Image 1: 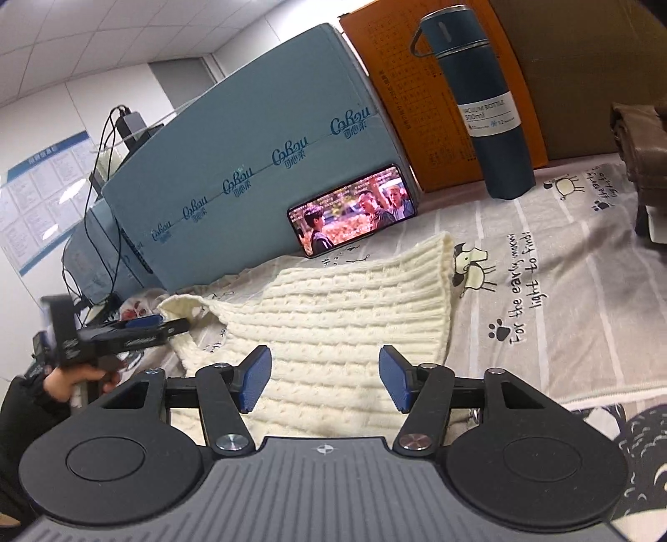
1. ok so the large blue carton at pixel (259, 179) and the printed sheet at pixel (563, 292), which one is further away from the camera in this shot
large blue carton
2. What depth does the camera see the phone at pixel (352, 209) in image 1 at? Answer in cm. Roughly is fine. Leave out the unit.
39
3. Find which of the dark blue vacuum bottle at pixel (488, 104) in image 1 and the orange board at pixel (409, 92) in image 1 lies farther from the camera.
orange board
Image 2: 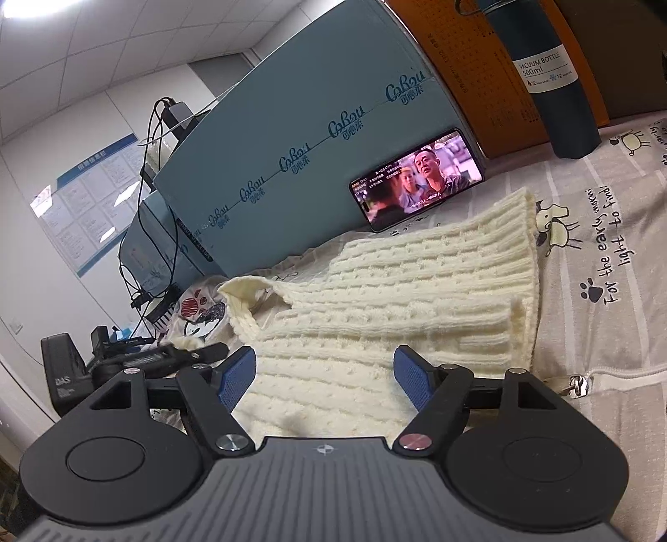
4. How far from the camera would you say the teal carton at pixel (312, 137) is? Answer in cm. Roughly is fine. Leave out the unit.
37
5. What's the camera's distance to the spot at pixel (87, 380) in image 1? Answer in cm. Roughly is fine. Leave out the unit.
26
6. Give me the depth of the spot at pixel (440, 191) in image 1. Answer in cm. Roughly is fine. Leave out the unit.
41
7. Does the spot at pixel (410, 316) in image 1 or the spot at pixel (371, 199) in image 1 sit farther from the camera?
spot at pixel (371, 199) in image 1
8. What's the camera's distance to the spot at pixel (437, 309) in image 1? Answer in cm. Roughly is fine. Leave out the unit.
19
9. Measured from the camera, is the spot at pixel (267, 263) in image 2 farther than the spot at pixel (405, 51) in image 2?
Yep
